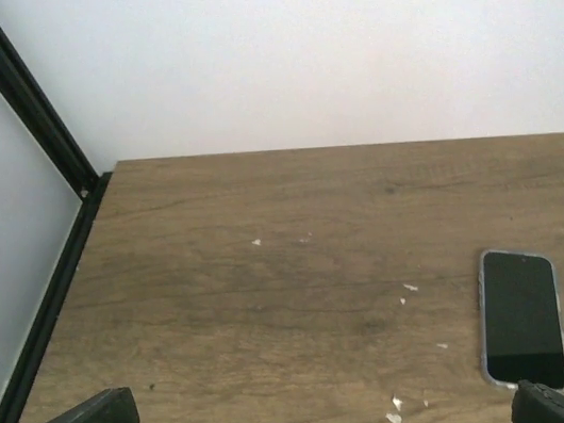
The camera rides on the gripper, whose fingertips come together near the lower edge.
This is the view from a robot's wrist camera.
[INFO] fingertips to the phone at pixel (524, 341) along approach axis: 25.1 cm
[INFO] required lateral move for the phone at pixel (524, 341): Right
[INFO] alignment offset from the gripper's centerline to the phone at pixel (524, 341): Right: 19.0 cm and down: 16.3 cm
